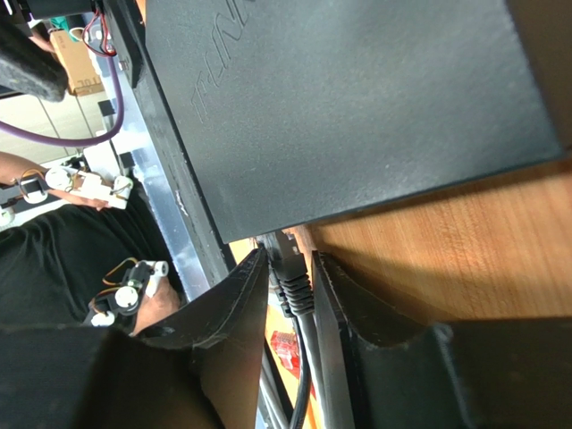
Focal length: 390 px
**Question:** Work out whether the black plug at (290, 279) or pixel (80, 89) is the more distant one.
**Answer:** pixel (80, 89)

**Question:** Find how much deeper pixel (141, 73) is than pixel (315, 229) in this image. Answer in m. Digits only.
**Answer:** 0.205

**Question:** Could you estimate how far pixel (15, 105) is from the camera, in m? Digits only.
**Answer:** 3.650

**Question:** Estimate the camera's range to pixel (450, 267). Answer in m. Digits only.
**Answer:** 0.088

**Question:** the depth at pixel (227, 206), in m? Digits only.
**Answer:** 0.149

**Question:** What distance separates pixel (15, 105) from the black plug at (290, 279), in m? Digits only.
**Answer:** 4.452

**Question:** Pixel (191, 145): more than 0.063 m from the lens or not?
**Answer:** Yes

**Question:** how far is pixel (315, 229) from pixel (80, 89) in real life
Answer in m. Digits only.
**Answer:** 4.008

